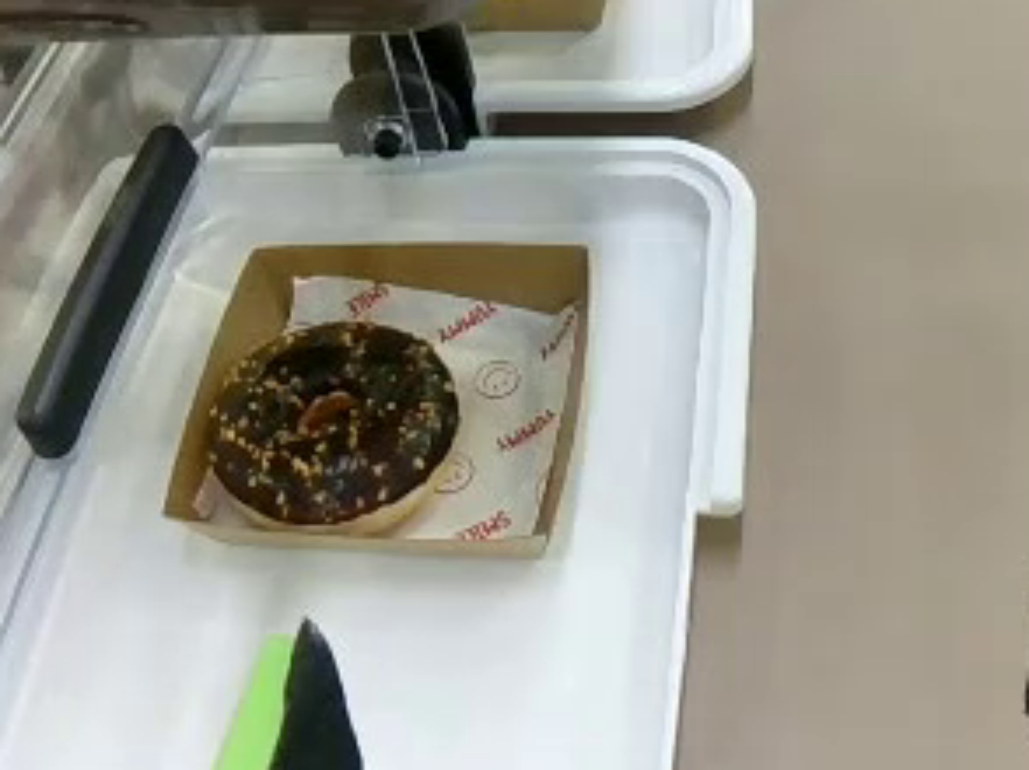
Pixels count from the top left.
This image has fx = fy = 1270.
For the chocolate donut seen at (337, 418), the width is 90 mm.
